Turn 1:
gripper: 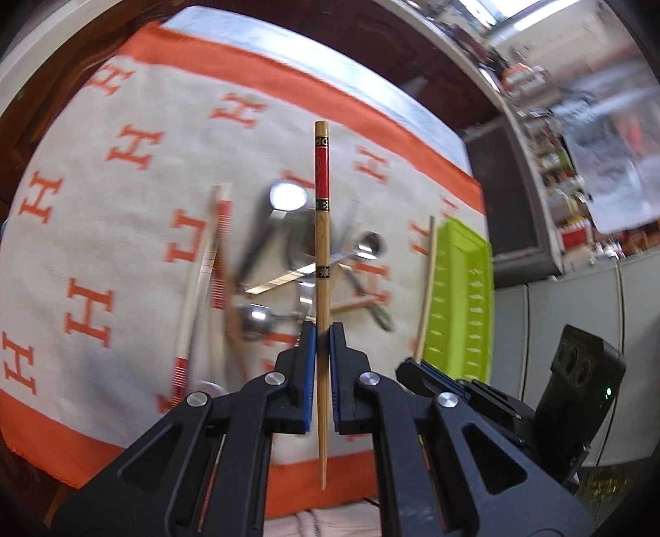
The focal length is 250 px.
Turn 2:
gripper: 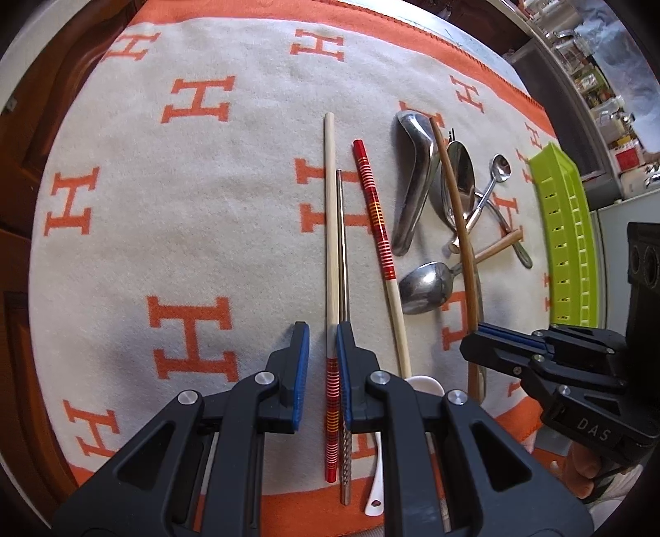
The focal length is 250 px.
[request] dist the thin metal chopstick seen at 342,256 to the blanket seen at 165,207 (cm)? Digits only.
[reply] 10.1
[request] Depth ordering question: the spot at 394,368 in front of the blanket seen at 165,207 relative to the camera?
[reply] no
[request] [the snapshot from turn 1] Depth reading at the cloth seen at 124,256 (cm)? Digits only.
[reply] 15.1
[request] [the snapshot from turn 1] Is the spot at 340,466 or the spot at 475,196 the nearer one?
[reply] spot at 340,466
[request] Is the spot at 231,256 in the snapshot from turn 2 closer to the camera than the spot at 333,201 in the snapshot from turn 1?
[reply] yes
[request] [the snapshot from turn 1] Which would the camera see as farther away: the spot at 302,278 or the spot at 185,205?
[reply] spot at 302,278
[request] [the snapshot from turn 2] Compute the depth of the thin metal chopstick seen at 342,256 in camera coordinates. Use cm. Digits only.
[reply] 13.8
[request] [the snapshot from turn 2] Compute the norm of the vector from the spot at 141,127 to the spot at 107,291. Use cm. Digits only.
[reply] 10.1
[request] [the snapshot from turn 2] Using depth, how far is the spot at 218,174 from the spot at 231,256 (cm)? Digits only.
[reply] 4.7
